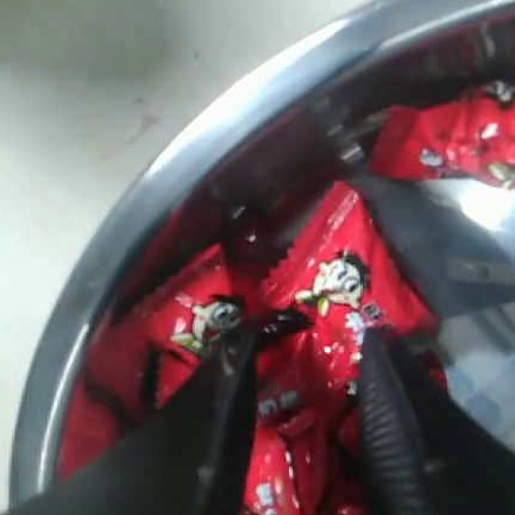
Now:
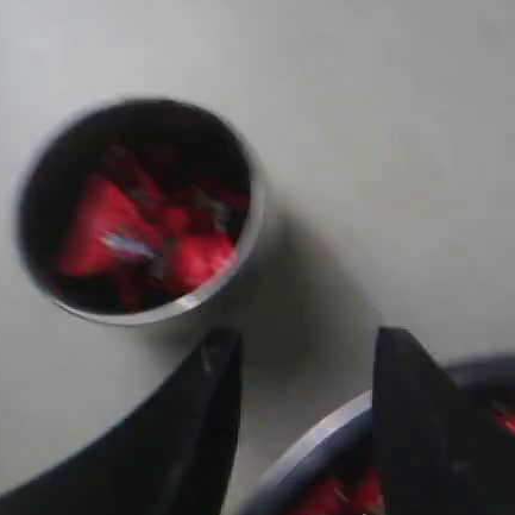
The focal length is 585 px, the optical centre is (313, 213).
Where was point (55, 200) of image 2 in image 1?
out of view
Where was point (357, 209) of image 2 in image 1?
out of view
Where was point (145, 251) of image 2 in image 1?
out of view
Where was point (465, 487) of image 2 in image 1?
on the gripper
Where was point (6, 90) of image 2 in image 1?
out of view
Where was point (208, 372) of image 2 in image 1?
on the gripper
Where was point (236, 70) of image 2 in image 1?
out of view
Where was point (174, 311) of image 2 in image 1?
out of view
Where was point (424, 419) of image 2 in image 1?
on the gripper
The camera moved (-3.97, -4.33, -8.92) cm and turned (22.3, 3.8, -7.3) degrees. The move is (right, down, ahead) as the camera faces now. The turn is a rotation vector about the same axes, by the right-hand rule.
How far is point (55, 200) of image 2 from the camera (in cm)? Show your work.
In image 1: out of view, so can't triangulate
Depth ≈ 16.9 cm
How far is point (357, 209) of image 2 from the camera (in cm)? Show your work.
In image 1: out of view, so can't triangulate
Depth ≈ 23.2 cm
